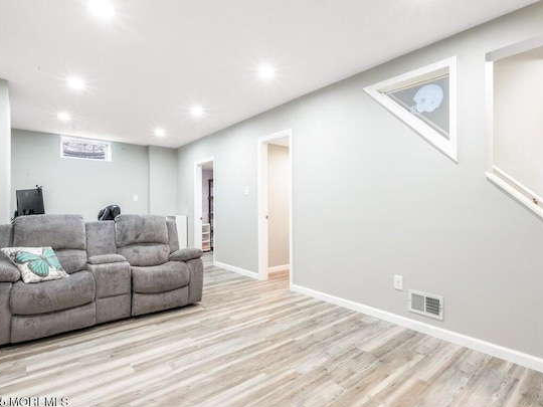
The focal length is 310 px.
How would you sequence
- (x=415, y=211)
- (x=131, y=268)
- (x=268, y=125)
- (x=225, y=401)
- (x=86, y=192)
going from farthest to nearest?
(x=86, y=192), (x=268, y=125), (x=131, y=268), (x=415, y=211), (x=225, y=401)

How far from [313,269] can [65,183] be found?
5.08 m

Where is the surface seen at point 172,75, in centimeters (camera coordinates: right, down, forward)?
(-104, -136, 340)

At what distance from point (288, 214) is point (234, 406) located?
151 inches

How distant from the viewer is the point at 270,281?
446cm

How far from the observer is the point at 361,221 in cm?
317

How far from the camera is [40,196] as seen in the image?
16.3 ft

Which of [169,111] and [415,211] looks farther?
[169,111]

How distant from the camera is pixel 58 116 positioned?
4.85m

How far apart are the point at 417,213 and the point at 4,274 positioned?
11.2 feet

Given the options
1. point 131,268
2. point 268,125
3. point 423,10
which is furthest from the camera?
point 268,125

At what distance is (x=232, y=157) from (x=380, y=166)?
278 cm

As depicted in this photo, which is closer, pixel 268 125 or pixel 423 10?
pixel 423 10

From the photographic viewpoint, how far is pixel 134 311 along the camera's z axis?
3144mm

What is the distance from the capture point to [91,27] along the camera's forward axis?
2526 millimetres

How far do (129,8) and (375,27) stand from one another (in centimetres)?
183

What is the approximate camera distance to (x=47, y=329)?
8.82ft

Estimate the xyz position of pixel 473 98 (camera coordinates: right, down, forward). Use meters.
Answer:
(1.57, -0.81, 2.34)

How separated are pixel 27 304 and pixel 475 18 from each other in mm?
4096

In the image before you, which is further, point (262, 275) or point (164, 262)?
point (262, 275)

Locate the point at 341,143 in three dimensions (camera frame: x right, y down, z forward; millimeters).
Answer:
(779, -664, 3396)

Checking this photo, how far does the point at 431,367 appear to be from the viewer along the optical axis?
210 cm

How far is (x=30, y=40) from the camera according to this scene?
8.99 feet
